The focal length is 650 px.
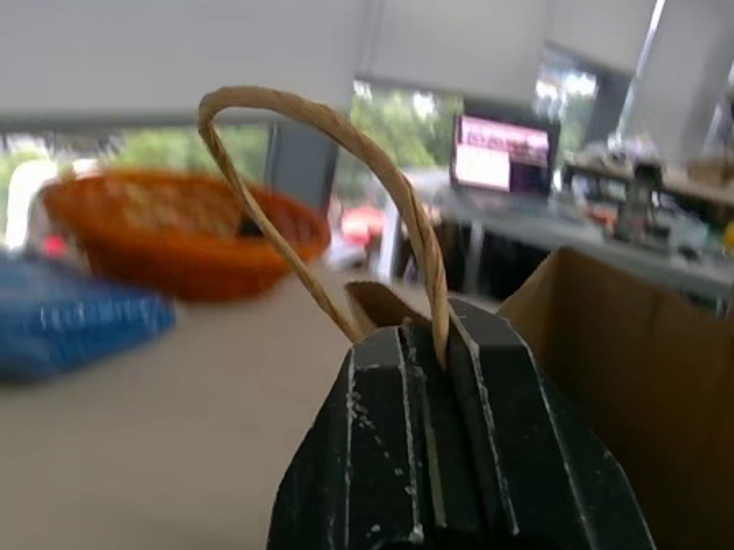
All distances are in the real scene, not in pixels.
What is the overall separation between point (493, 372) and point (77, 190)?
0.632 meters

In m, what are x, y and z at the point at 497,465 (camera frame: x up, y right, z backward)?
(-0.018, 0.012, -0.059)

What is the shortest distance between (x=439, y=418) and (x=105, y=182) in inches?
26.16

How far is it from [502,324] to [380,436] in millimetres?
26

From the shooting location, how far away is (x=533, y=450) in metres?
0.061

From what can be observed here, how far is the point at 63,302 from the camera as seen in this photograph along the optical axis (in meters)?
0.432

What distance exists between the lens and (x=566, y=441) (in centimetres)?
6.3

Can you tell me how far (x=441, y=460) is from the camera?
0.064 meters

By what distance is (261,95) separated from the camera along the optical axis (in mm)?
97

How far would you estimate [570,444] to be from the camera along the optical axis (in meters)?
0.063

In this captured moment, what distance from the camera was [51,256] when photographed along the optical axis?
1.782 feet

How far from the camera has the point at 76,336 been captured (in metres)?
0.430

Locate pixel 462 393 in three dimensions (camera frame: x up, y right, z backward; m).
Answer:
(-0.013, 0.010, -0.070)

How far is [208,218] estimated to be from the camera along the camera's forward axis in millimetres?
715

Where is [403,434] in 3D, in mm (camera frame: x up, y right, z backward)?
(-16, 4, -64)

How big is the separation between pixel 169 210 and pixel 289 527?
0.685 metres
